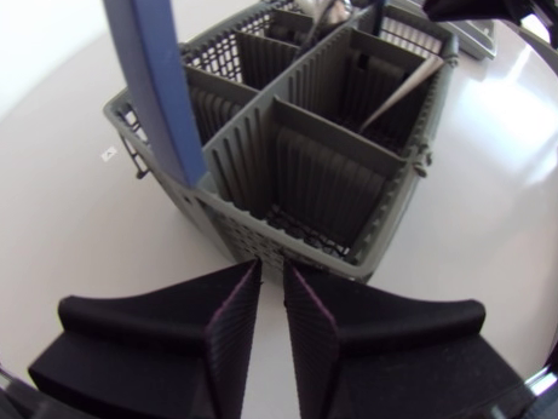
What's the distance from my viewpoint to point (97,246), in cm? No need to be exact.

21 cm

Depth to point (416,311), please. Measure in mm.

47 mm

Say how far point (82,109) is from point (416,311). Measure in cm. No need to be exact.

43 cm

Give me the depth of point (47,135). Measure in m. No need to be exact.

0.28 m

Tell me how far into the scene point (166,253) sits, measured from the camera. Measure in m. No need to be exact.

0.21 m

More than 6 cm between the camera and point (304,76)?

yep

